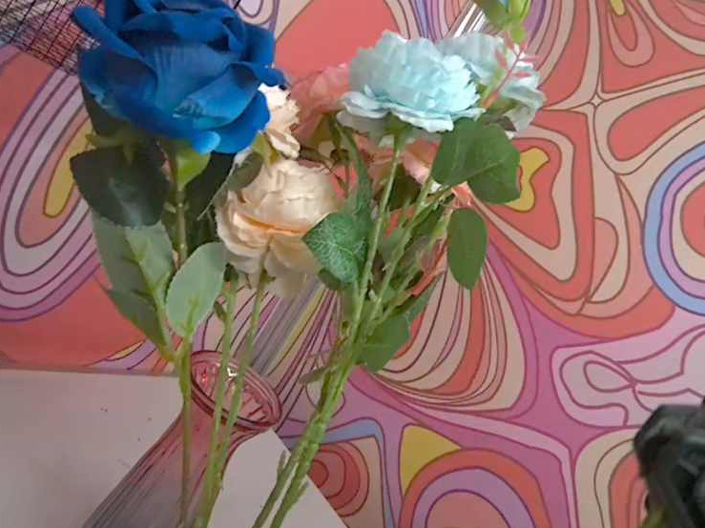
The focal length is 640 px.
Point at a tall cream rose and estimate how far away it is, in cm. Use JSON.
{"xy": [283, 203], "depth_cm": 31.1}
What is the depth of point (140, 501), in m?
0.563
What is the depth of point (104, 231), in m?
0.265
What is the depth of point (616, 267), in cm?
86.2
